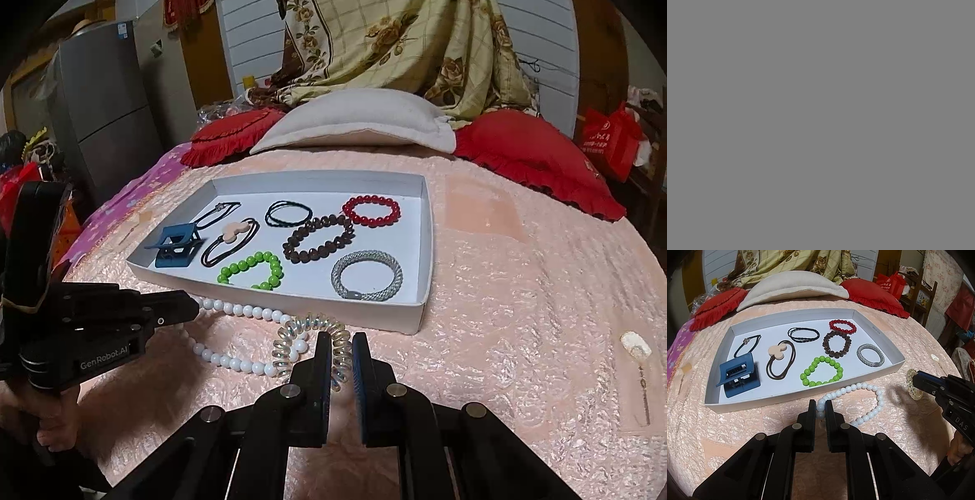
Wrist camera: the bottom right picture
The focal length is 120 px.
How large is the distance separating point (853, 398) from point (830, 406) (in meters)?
0.065

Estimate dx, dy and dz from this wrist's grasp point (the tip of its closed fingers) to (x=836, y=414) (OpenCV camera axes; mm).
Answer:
(15, -2, -33)

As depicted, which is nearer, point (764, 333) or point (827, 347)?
point (827, 347)

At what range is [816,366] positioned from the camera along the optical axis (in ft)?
0.612

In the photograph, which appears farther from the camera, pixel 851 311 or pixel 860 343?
pixel 851 311

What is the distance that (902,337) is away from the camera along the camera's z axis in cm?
28.7

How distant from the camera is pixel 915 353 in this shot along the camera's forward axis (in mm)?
248

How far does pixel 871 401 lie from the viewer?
0.520 ft

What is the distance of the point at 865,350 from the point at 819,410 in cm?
16.4

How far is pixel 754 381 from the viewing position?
15.6cm

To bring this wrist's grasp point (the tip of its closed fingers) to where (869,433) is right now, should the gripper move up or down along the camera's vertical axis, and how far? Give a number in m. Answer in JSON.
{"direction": "down", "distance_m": 0.040}

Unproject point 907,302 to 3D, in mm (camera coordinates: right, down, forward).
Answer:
(842, -701, 732)

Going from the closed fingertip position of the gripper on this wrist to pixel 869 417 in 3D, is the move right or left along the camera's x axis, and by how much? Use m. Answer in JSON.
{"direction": "right", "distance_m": 0.067}

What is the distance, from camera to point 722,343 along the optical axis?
179 millimetres

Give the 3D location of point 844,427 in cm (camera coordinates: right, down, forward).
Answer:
(1.8, 3.6, 7.7)

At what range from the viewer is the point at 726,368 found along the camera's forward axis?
0.145 meters

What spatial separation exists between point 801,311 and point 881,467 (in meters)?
0.313

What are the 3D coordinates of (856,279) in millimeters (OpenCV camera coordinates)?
(207, -534, 468)

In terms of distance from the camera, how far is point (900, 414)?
0.147 metres

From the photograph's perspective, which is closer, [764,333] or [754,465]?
[754,465]

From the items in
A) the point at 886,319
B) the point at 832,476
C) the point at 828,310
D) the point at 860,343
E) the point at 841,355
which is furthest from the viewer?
the point at 886,319

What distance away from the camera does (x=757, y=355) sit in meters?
0.198

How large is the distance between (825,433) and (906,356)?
0.850 ft

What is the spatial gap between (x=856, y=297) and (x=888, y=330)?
0.254 metres

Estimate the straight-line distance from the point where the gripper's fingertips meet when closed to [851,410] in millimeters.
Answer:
49

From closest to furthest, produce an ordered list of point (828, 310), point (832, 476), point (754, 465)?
point (754, 465)
point (832, 476)
point (828, 310)

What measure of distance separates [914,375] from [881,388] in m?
0.063
